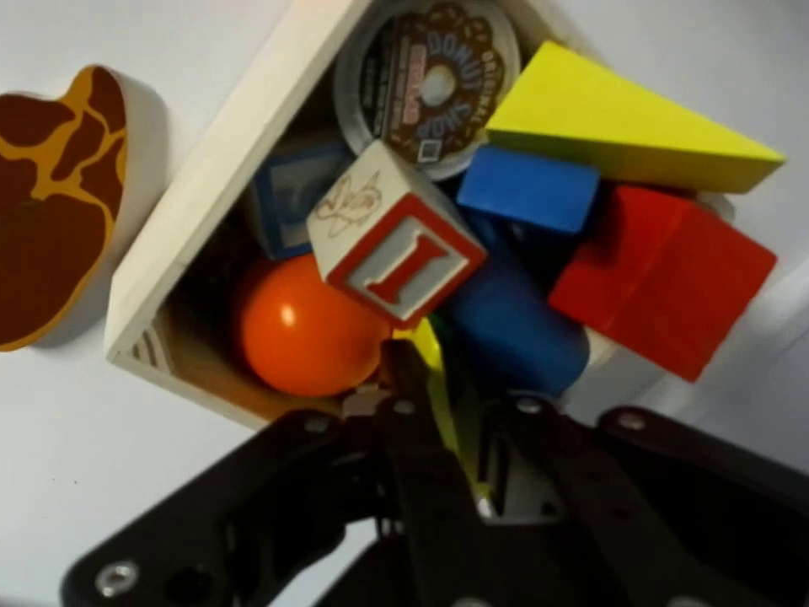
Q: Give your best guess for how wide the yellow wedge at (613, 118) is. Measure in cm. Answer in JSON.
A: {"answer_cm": 2}
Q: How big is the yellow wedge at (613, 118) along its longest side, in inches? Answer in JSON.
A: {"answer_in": 2}
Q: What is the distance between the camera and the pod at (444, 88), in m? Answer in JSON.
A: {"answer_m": 0.15}
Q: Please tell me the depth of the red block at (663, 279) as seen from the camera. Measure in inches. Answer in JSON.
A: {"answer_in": 6}
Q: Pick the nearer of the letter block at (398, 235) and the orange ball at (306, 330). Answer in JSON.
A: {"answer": "letter block"}
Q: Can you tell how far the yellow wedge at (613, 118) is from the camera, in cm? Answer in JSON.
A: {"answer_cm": 14}
